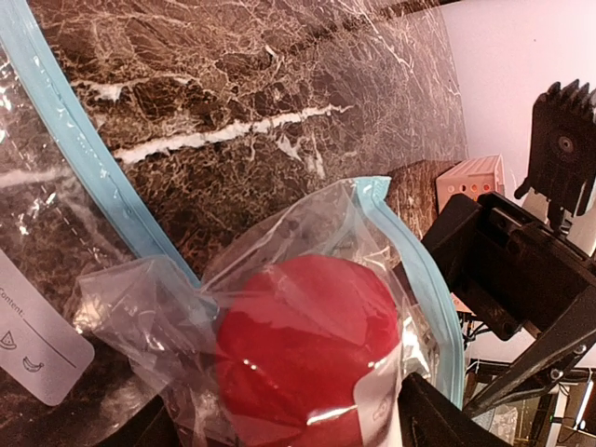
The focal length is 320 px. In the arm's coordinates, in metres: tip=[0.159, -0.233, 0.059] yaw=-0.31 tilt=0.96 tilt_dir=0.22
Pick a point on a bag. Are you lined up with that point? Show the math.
Bag: at (294, 345)
Where the gripper would land if lowered straight down: (297, 393)
Error right in the picture ~ -0.009 m
Error up in the picture ~ 0.022 m
Picture right, in the arm's axes = (cos(yaw), sin(yaw)) = (cos(-0.31), sin(-0.31)) = (0.952, -0.305)
Picture up, in the arm's axes = (-sin(yaw), cos(yaw)) = (0.305, 0.952)
Move = error right * picture right + error up * picture up = -0.009 * (0.952, -0.305) + 0.022 * (0.305, 0.952) = (-0.002, 0.024) m
Target = tip + move = (0.159, -0.233) + (-0.002, 0.024) = (0.157, -0.209) m
Distance to move = sqrt((-0.002)**2 + 0.024**2) = 0.024 m
Lined up (within 0.02 m)? 0.024 >= 0.02, so no
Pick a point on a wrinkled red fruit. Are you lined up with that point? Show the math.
Wrinkled red fruit: at (309, 321)
Where the gripper would land if lowered straight down: (297, 393)
Error right in the picture ~ -0.002 m
Error up in the picture ~ 0.027 m
Picture right, in the arm's axes = (cos(yaw), sin(yaw)) = (cos(-0.31), sin(-0.31)) = (0.952, -0.305)
Picture up, in the arm's axes = (-sin(yaw), cos(yaw)) = (0.305, 0.952)
Move = error right * picture right + error up * picture up = -0.002 * (0.952, -0.305) + 0.027 * (0.305, 0.952) = (0.006, 0.026) m
Target = tip + move = (0.159, -0.233) + (0.006, 0.026) = (0.165, -0.207) m
Distance to move = sqrt(0.006**2 + 0.026**2) = 0.027 m
Lined up (within 0.02 m)? 0.027 >= 0.02, so no
